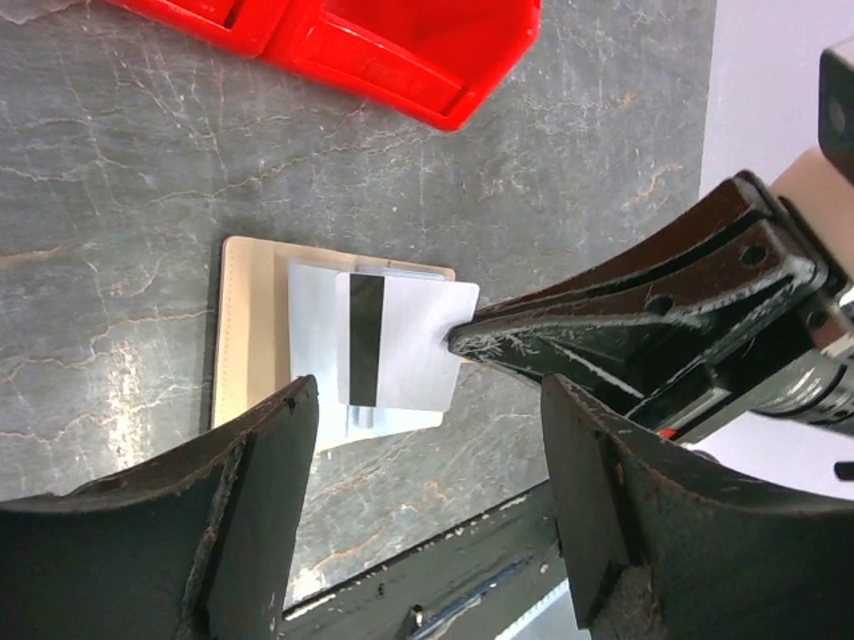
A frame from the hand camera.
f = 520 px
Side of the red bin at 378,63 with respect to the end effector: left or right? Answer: left
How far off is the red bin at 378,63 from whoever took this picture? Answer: 9.1 inches
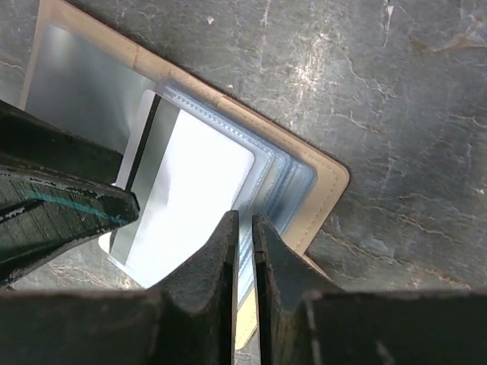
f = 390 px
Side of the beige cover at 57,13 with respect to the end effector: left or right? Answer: left
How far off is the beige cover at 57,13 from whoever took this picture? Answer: 7.1 inches
